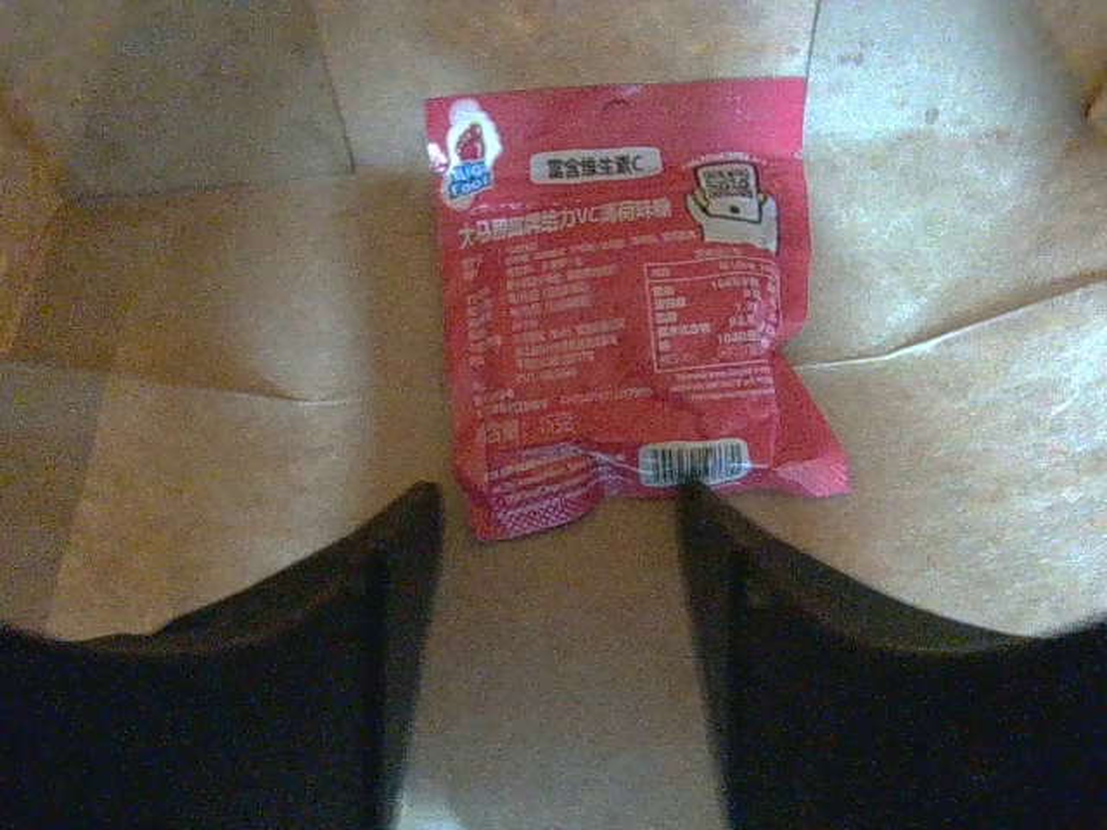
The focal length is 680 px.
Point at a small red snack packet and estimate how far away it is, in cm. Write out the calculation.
Location: (651, 402)
Opposite edges: (447, 321), (806, 282)
Size in pixels = sqrt((806 - 447)^2 + (321 - 282)^2) = 361 px
Real size ≈ 8.3 cm
Distance from the camera = focal length * real size / size in pixels = 680 * 8.3 / 361 = 15.6 cm
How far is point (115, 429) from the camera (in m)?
0.159
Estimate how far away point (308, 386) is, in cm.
16.0
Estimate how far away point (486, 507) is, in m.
0.145
